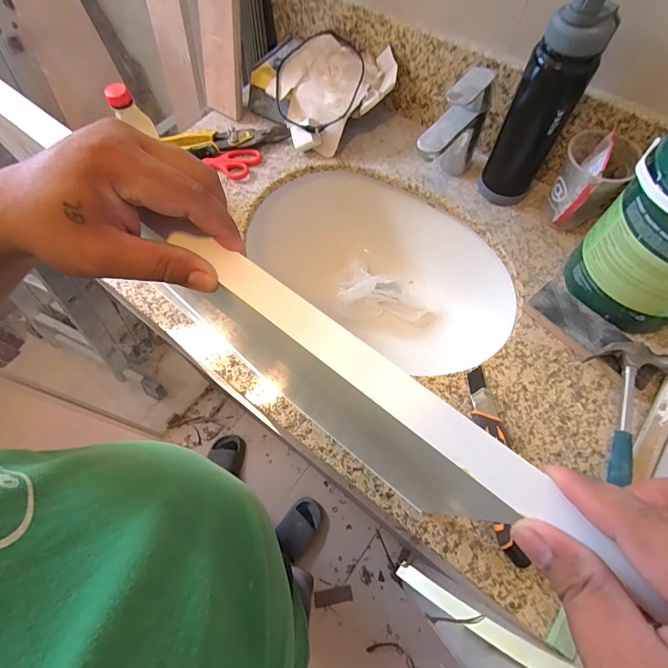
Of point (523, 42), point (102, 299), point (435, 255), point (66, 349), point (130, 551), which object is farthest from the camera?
point (66, 349)

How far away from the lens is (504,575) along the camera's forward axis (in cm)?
41.4

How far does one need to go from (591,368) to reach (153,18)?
39.74 inches

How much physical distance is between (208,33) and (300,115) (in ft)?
0.676

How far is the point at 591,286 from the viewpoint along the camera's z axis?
1.698 ft

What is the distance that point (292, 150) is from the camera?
0.695 metres

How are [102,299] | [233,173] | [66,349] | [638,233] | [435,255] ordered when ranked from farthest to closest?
[66,349]
[102,299]
[435,255]
[233,173]
[638,233]

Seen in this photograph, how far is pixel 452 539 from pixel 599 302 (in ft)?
1.206

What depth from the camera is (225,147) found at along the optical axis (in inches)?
26.90

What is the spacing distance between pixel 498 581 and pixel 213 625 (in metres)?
0.329

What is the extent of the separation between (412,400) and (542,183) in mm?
620

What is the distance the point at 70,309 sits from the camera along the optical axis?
114.7 cm

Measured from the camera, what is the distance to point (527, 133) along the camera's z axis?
53.2cm

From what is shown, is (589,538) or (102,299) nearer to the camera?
(589,538)

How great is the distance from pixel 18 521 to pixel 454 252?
2.319 feet

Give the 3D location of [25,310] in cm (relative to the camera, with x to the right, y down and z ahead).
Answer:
(-111.0, -8.6, 136.3)

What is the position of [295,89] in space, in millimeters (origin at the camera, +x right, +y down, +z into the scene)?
(-67, -426, 661)

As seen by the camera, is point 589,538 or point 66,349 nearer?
point 589,538

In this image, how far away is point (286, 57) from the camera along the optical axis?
669 millimetres

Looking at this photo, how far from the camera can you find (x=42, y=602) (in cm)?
17.4

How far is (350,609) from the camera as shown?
1.127 metres

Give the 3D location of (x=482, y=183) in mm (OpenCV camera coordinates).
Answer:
(250, -253, 637)
